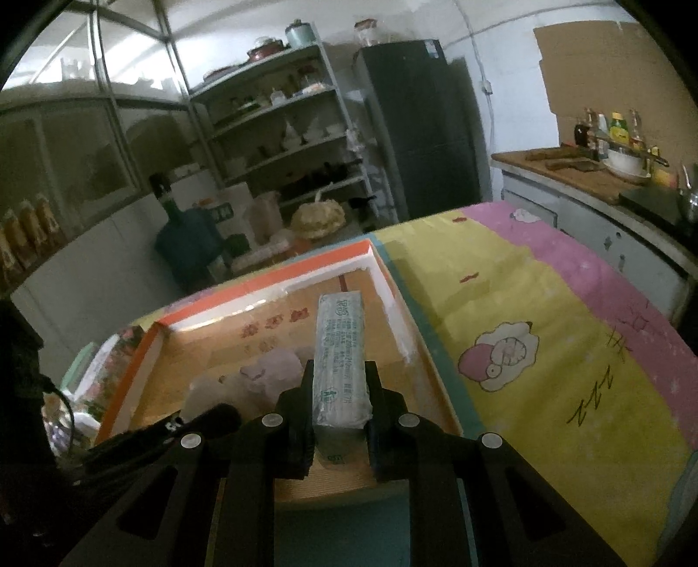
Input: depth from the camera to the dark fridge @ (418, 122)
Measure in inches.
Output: 55.8 inches
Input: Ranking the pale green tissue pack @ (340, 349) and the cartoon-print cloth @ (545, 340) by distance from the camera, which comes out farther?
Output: The cartoon-print cloth
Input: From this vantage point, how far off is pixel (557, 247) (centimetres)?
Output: 21.2 centimetres
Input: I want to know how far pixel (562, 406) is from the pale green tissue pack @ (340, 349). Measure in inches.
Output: 5.3 inches
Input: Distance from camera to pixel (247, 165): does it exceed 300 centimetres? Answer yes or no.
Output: No
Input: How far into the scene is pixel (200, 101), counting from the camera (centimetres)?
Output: 142.6 centimetres
